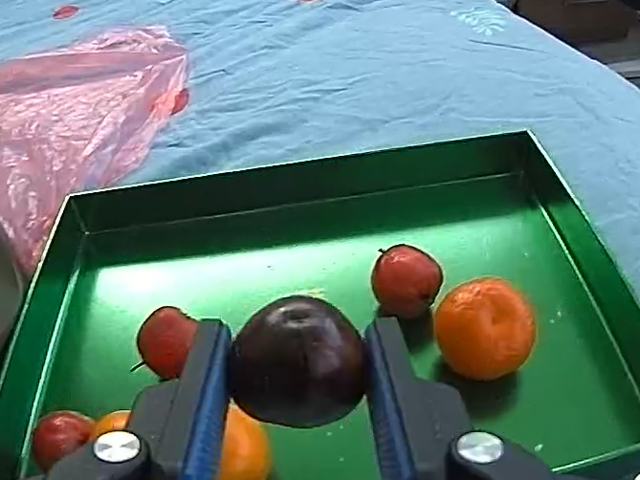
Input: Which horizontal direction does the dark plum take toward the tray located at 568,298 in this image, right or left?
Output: right
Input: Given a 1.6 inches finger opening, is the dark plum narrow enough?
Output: yes
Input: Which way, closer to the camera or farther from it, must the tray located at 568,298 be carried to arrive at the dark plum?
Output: closer
